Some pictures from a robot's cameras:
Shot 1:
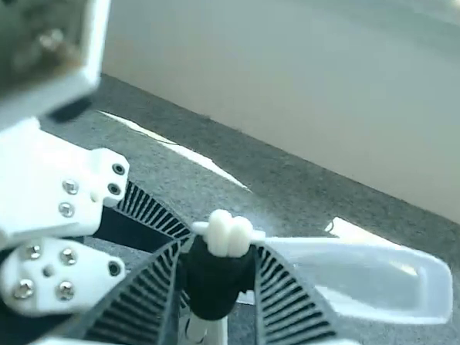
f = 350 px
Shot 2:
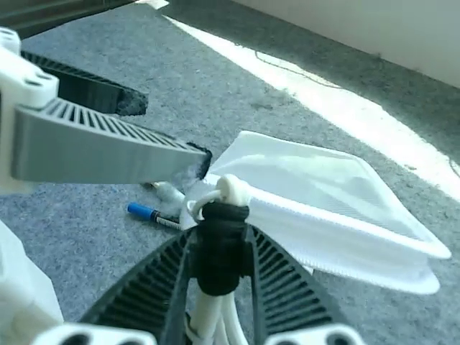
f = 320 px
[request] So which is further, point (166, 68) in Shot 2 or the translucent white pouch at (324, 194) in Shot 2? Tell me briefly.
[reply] The more distant is point (166, 68) in Shot 2.
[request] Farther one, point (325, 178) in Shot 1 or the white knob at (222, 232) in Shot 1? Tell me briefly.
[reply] Point (325, 178) in Shot 1 is further away.
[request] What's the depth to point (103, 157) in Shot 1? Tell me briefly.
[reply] 14.6 centimetres.
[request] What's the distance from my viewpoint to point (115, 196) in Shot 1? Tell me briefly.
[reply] Point (115, 196) in Shot 1 sits about 14.3 centimetres away.
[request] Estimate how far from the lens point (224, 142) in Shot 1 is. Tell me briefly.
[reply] The depth is 55.5 centimetres.
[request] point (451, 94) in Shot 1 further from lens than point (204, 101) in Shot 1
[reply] no
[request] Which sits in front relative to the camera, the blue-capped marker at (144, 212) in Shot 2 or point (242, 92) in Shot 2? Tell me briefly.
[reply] The blue-capped marker at (144, 212) in Shot 2, by the look of it.
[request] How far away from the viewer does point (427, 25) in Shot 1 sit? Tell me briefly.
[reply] Estimated at 40.9 centimetres.
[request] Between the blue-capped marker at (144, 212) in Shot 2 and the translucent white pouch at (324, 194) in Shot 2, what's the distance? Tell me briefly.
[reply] They're about 17.1 centimetres apart.
